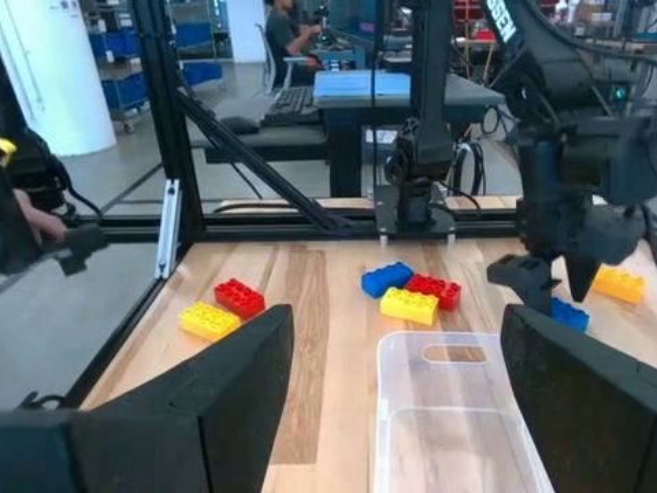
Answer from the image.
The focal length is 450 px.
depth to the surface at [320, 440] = 38.4 centimetres
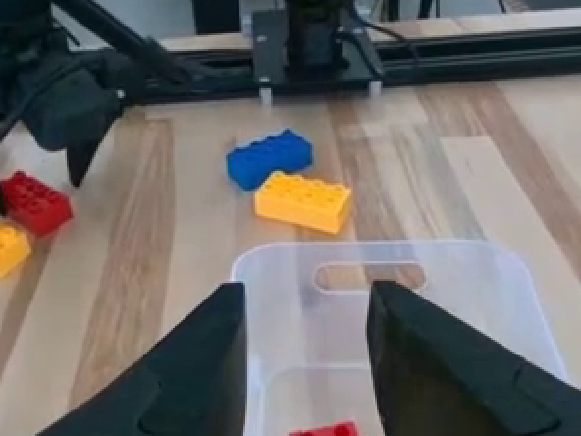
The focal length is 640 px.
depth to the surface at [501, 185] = 49.9 centimetres
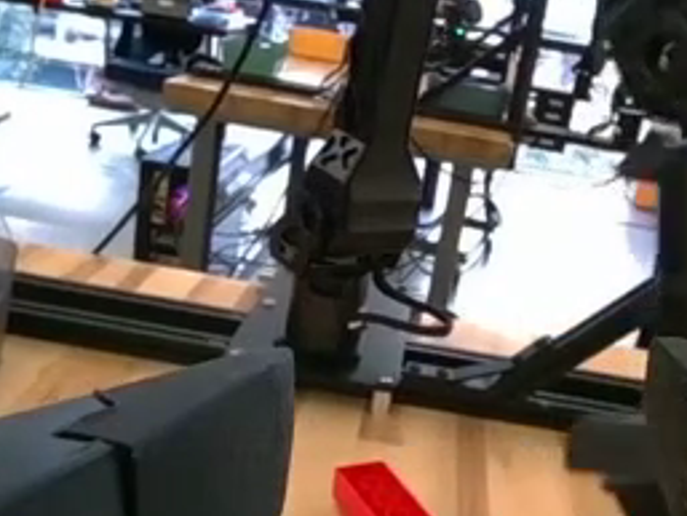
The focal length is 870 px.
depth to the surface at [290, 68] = 223.9 centimetres
